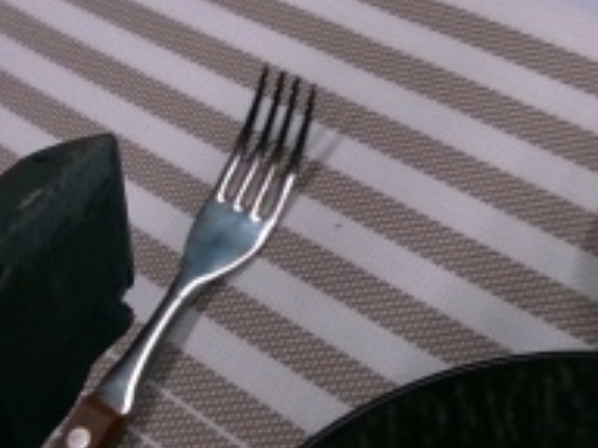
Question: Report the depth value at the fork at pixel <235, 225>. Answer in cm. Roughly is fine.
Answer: It's about 21 cm away.

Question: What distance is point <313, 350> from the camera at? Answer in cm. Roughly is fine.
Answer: I'd say 19 cm.

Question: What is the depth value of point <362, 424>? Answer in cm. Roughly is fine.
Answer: I'd estimate 16 cm.

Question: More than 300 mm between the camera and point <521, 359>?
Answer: nope

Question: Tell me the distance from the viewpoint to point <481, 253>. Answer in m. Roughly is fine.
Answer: Depth: 0.19 m.

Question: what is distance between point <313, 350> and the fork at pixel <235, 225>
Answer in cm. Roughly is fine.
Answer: ~5 cm

